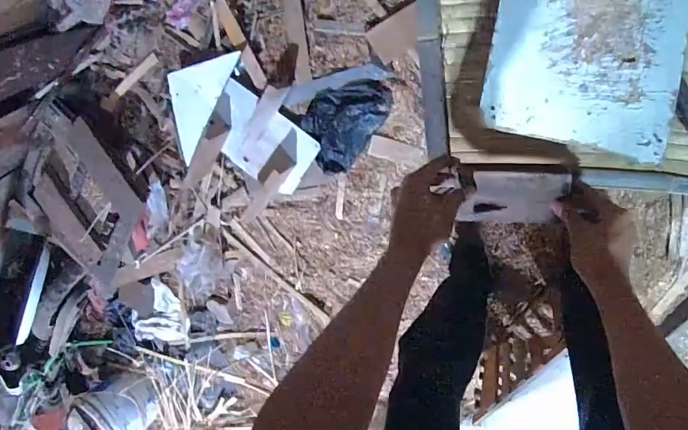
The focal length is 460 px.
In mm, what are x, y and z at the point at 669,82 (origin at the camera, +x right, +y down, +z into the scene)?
(345, -172, 403)

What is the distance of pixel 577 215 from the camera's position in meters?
0.48

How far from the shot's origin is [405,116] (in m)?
0.97

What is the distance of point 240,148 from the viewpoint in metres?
1.09

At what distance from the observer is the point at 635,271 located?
91.1 centimetres

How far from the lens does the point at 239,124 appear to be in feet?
3.45

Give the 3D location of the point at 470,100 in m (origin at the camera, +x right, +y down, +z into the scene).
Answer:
(0.159, -0.158, 0.581)

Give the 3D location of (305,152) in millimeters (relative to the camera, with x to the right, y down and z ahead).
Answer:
(-94, -146, 1061)

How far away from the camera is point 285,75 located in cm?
101.0

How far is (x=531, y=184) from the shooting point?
0.52 metres

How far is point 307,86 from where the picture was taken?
39.75 inches

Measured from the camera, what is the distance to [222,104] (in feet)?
3.52

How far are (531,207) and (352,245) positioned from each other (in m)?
0.66
